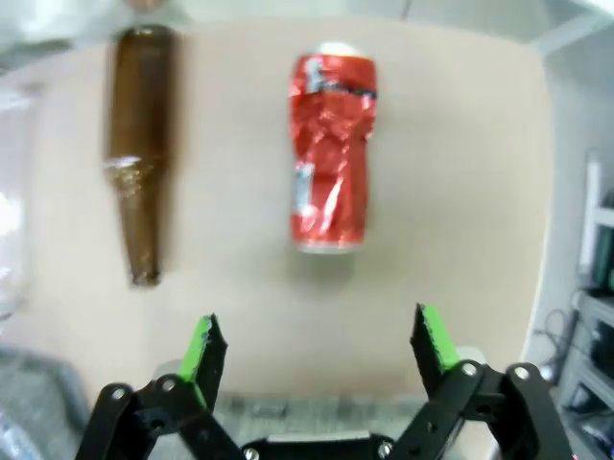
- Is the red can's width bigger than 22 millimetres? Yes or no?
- Yes
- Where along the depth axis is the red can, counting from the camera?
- 216 millimetres
